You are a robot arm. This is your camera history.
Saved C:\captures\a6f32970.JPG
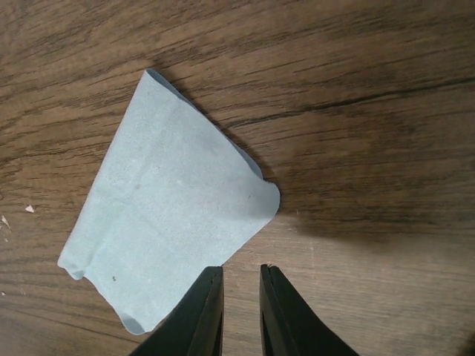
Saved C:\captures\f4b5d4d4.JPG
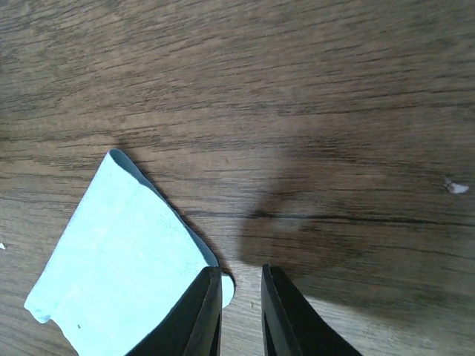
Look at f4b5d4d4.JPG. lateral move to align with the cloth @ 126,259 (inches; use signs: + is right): -2.0
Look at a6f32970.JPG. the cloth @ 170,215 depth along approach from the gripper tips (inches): 1.6
